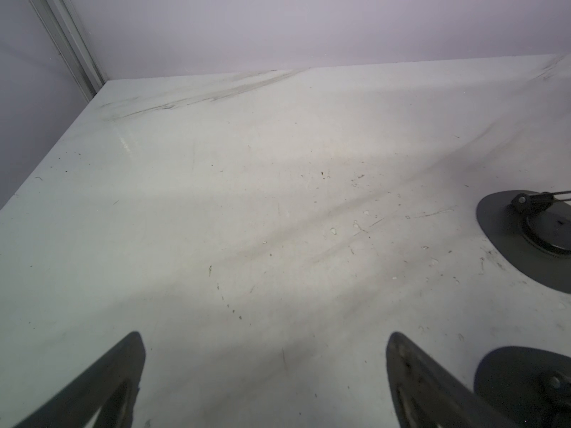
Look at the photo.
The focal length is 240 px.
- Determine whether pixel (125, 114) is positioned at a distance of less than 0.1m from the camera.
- no
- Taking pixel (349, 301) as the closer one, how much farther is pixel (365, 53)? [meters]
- 0.236m
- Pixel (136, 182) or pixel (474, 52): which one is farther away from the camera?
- pixel (474, 52)
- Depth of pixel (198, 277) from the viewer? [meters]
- 0.166m
